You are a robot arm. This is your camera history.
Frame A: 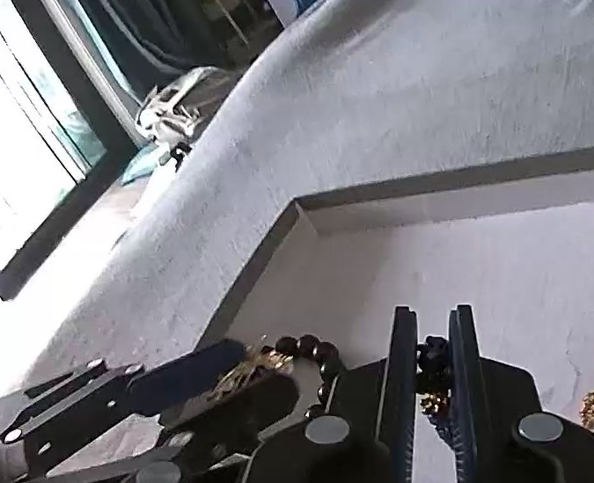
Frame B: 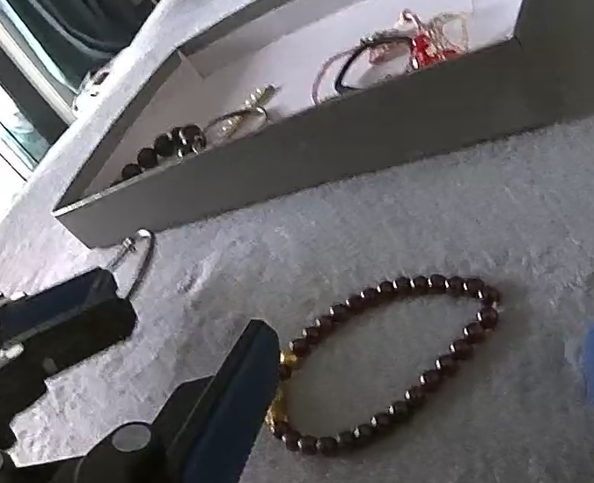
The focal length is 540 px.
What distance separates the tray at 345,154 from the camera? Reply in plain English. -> 20.5 cm or so.
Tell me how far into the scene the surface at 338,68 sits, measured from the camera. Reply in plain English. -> Estimated at 29.0 cm.
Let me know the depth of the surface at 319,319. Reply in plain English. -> I'd estimate 16.8 cm.
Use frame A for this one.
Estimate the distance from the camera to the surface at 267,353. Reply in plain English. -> Maybe 31.9 cm.
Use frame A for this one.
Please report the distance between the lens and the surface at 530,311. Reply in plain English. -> Somewhere near 24.8 cm.
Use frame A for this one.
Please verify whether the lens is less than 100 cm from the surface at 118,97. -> No
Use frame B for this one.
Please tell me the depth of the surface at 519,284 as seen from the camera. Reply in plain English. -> I'd say 13.5 cm.
